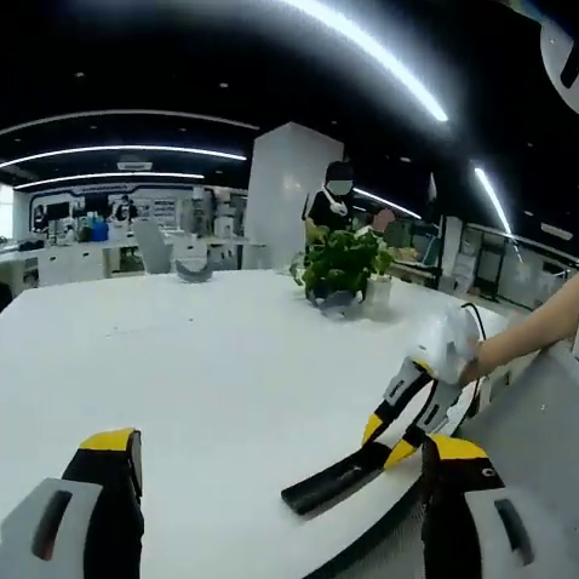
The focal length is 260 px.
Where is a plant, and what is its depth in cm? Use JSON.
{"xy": [342, 258], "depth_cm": 82.7}
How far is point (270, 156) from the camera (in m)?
2.817
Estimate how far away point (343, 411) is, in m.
0.365
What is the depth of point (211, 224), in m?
3.176
